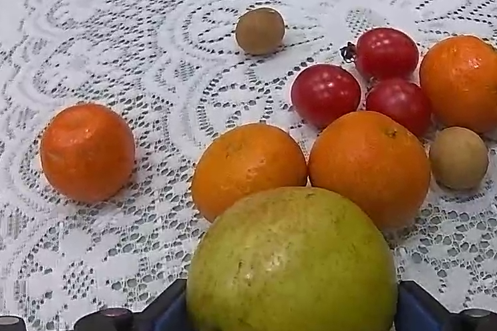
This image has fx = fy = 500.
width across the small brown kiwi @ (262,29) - 3 centimetres
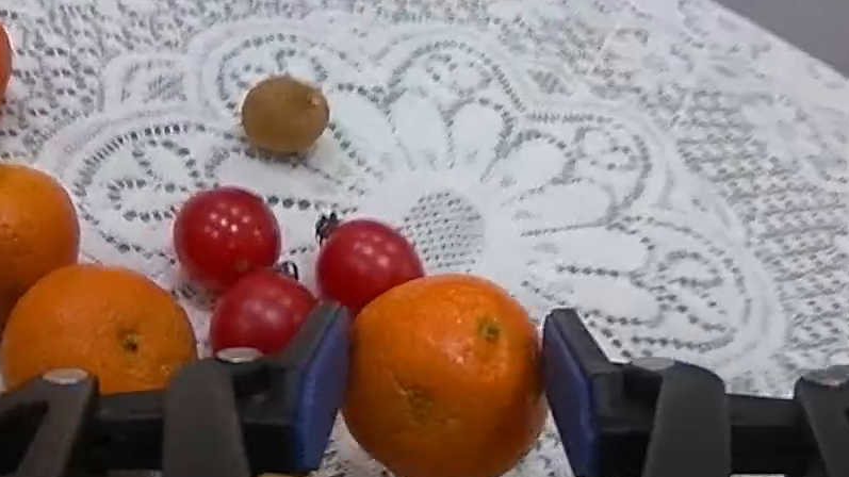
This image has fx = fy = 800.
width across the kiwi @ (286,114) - 3 centimetres
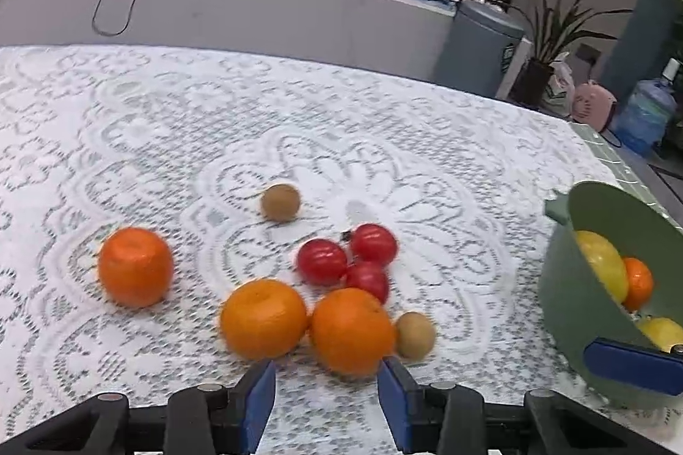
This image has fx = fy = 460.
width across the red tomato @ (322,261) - 3 centimetres
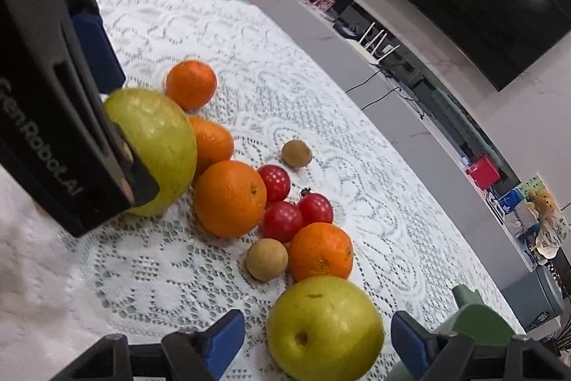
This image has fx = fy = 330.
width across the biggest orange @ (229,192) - 4 centimetres
